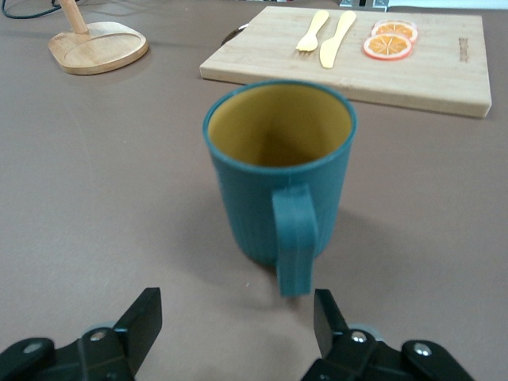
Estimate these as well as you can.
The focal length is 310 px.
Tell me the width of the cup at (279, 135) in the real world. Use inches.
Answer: 2.8
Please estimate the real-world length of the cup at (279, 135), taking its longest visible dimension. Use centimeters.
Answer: 11.7
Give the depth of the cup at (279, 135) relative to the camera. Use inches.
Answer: 8.3
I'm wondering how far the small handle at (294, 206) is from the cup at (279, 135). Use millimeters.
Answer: 87
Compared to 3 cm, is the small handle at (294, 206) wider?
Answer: no
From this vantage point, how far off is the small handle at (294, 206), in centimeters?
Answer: 13.7
